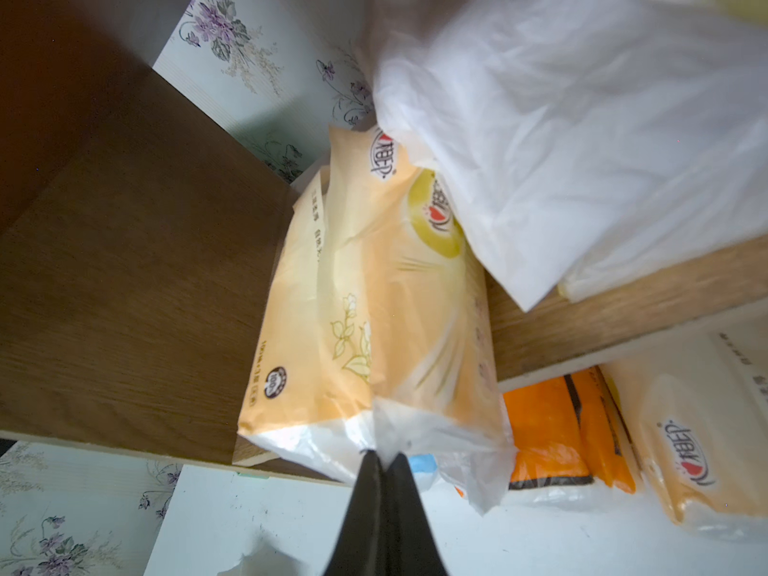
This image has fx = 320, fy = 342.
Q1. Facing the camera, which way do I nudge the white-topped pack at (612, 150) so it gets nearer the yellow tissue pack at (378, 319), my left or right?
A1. right

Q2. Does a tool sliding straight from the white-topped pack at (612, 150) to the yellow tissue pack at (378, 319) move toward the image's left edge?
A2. yes

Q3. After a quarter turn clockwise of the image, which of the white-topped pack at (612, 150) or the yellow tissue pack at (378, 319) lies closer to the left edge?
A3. the yellow tissue pack

